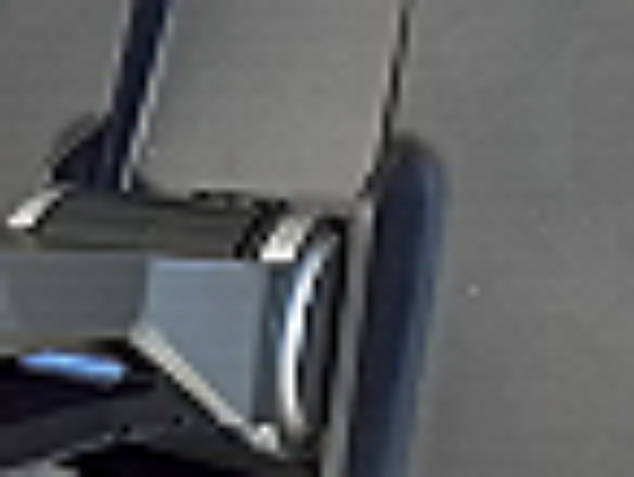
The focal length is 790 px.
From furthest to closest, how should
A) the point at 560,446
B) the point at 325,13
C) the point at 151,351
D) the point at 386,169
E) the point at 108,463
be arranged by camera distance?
1. the point at 325,13
2. the point at 108,463
3. the point at 386,169
4. the point at 560,446
5. the point at 151,351

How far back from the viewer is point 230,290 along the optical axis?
1.090ft

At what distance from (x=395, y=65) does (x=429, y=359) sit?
179mm

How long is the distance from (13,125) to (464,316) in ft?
1.10

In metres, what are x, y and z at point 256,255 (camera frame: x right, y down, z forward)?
(-0.028, 0.008, 0.361)

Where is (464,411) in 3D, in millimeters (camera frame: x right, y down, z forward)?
(73, 86, 389)

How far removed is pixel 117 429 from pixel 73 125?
11.19 inches

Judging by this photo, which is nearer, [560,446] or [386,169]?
[560,446]

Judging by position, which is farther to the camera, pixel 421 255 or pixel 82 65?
pixel 82 65

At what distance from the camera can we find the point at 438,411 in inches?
15.42

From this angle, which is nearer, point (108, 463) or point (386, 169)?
point (386, 169)

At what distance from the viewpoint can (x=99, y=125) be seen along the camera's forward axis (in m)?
0.51

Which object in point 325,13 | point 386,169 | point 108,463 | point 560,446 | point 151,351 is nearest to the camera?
point 151,351

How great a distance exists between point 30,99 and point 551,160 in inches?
13.64

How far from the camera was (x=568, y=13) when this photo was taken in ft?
1.34

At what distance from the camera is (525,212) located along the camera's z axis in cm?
39.9

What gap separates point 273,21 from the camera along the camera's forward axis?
524mm

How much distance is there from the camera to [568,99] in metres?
0.40

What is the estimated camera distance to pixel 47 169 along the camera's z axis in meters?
0.52

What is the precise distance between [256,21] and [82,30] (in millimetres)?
118

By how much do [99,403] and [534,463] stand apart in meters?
0.21

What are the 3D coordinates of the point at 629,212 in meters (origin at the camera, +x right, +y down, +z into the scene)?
(0.153, -0.013, 0.386)

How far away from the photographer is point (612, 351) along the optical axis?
1.234 ft
